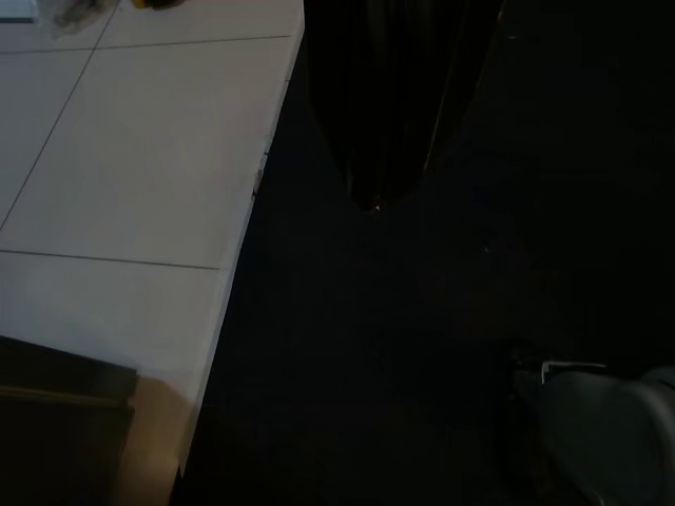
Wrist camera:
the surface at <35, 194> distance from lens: 88.3 cm
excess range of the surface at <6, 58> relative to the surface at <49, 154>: 17.8 cm
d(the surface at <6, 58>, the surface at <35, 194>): 49.8 cm
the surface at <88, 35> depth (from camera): 103.5 cm
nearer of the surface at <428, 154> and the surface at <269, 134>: The surface at <428, 154>
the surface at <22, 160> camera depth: 92.4 cm
